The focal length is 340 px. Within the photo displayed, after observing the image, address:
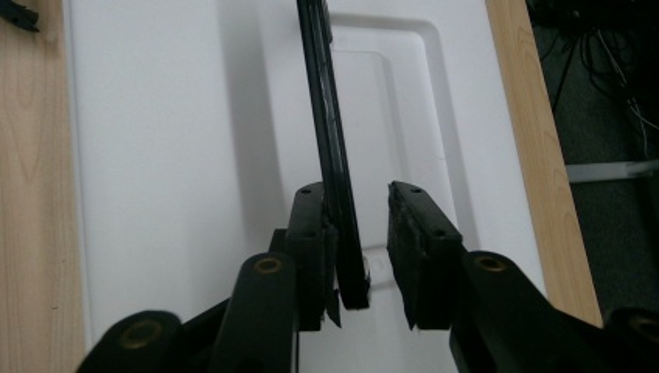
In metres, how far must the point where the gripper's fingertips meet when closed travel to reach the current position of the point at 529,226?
0.291

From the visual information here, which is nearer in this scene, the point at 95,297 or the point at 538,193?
the point at 95,297

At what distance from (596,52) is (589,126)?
0.354 metres

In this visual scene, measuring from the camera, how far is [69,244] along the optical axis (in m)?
0.218

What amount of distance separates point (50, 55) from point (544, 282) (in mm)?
461

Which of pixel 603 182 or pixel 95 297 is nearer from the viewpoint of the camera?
pixel 95 297

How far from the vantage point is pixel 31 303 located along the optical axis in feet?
0.681

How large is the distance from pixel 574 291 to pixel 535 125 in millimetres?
180

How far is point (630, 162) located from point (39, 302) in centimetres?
180.4

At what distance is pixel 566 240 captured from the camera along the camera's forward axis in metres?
0.356

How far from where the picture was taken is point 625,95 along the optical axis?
4.686 ft

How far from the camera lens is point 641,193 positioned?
1.368m

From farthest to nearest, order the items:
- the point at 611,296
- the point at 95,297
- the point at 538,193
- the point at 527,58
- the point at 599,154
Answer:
the point at 599,154, the point at 611,296, the point at 527,58, the point at 538,193, the point at 95,297

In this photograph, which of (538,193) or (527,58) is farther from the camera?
(527,58)

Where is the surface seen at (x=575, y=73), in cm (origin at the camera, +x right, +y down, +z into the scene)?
(100.5, -45.8, 136.4)

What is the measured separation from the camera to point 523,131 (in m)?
0.360

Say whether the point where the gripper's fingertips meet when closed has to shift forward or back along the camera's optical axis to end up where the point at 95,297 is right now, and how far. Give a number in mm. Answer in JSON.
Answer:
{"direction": "forward", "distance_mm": 100}

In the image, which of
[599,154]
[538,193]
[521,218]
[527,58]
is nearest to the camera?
[521,218]

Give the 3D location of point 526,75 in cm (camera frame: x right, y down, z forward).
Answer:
(22.1, -12.4, 37.6)

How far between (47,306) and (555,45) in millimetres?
1713

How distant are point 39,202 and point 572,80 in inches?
66.51

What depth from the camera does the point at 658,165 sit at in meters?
1.237

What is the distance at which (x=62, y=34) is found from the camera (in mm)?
236

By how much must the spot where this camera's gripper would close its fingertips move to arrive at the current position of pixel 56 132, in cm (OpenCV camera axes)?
(-19.2, -4.3, 11.4)

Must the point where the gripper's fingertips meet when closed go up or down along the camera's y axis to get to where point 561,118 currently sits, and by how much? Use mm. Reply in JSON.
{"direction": "up", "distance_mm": 267}

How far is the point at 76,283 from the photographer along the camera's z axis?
216 millimetres

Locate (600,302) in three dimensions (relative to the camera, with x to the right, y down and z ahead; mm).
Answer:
(982, 420, 1211)
